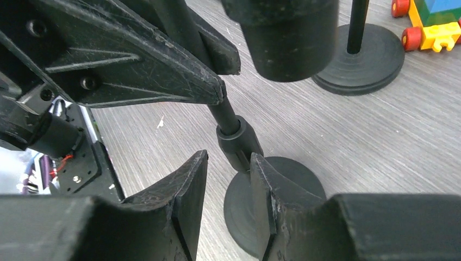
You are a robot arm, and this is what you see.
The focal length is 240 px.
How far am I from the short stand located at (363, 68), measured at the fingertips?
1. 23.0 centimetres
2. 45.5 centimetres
1. 23.0 centimetres
